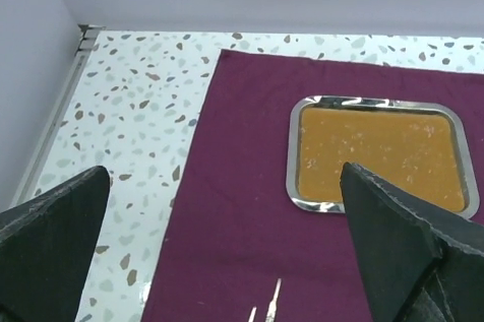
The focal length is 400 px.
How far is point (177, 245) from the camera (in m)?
0.529
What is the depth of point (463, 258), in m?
0.069
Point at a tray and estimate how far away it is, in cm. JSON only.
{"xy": [411, 142], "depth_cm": 59.3}
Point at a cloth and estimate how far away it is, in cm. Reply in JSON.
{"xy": [237, 235], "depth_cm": 53.2}
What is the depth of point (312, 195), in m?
0.556
